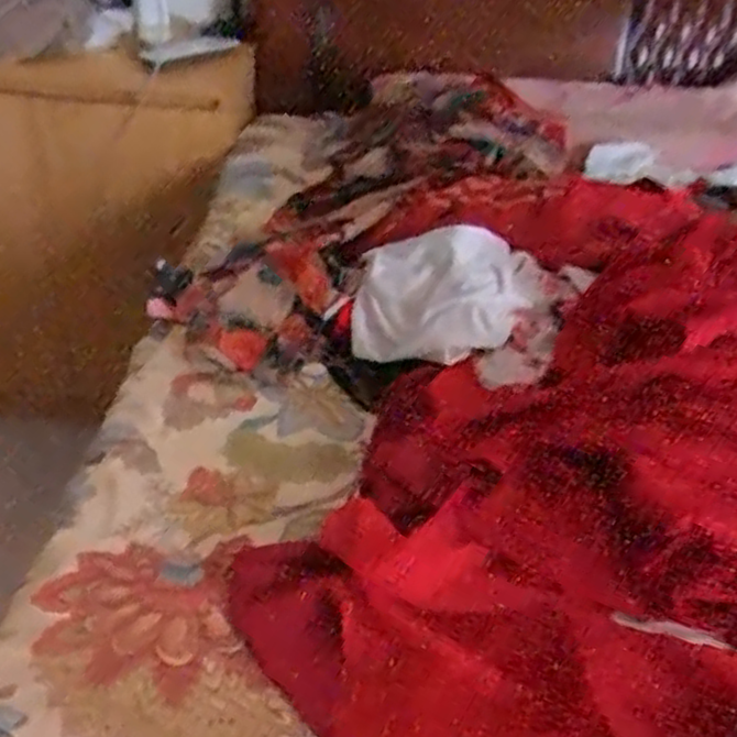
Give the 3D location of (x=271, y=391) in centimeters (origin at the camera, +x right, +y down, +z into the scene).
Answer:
(-8.8, 2.0, 71.2)

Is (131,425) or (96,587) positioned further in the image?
(131,425)

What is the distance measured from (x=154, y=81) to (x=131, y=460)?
0.836m

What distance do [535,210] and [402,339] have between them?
248 mm

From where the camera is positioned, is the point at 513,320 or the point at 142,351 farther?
the point at 142,351

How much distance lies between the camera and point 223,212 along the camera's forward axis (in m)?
1.018

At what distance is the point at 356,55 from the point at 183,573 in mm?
982

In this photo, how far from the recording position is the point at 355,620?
1.700ft

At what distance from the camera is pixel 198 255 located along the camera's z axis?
37.74 inches

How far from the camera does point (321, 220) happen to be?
0.952 meters

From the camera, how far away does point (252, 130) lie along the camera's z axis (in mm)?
1432

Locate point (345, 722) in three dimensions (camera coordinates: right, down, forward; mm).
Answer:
(-13, 209, 467)

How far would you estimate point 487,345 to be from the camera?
0.708 metres

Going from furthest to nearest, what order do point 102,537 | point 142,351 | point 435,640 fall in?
point 142,351 → point 102,537 → point 435,640

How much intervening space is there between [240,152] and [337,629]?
0.974 metres

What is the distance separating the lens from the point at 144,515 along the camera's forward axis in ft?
1.950

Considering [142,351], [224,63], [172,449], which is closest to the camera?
[172,449]

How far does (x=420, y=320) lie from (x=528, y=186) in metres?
0.252

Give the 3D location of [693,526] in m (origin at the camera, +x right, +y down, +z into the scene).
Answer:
(0.203, 0.099, 0.493)

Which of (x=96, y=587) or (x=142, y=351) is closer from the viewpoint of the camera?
(x=96, y=587)

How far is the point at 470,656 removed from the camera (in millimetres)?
484

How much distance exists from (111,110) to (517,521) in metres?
1.044

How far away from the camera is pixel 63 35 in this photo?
1.302 m
